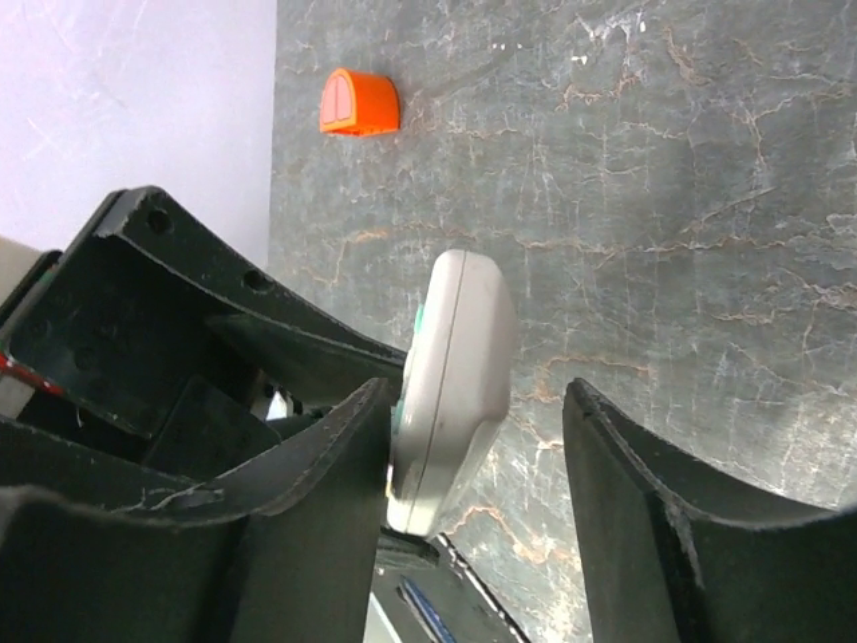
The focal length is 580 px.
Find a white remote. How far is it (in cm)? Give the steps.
Location: (451, 409)
Opposite edges: (403, 384), (508, 408)
Apparent size = √((508 - 403)² + (408 - 384)²) = 108 px
Physical size ≈ 2.2 cm
Distance from the camera = focal length · physical size / apparent size = 580 · 2.2 / 108 = 11.8 cm
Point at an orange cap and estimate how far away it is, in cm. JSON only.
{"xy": [358, 99], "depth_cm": 36.6}
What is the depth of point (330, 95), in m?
0.394
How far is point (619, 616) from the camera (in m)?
0.082
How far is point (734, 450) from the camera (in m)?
0.203
